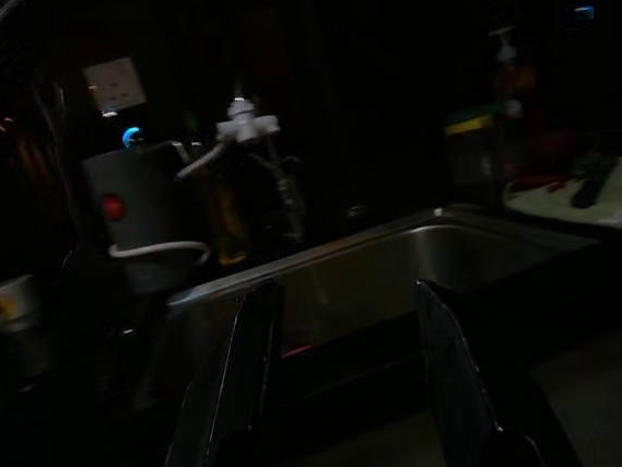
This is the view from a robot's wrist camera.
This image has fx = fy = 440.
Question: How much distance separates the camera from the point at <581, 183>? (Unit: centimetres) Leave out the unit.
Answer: 54.4

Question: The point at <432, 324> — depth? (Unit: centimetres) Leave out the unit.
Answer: 10.0

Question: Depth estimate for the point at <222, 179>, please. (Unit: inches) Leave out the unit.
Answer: 29.0

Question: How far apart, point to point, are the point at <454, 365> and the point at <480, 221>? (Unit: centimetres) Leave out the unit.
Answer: 59.6

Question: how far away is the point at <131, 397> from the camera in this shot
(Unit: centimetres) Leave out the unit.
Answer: 41.5

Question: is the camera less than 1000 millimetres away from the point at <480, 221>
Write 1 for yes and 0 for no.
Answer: 1

